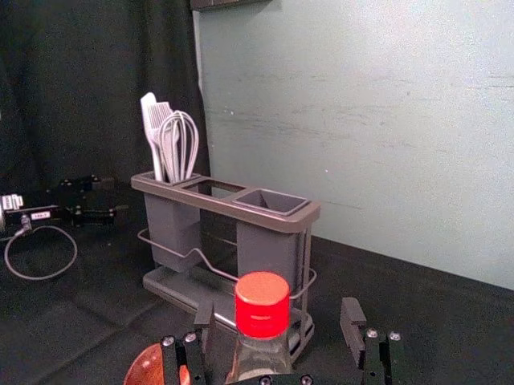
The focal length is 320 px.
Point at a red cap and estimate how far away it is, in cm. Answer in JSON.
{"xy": [261, 290], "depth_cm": 16.4}
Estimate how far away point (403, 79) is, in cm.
69.4
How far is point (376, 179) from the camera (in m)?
0.79
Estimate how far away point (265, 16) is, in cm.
82.7
